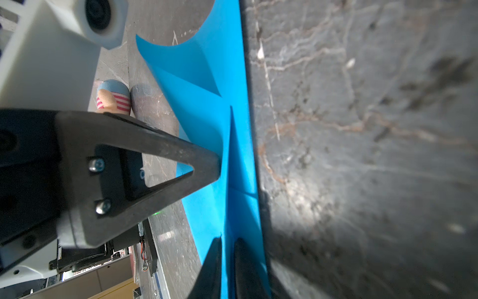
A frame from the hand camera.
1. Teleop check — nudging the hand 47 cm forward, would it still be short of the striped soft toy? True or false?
False.
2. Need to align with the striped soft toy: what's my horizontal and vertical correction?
25.9 cm to the left, then 0.6 cm up.
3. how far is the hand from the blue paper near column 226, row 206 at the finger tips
2.1 cm.
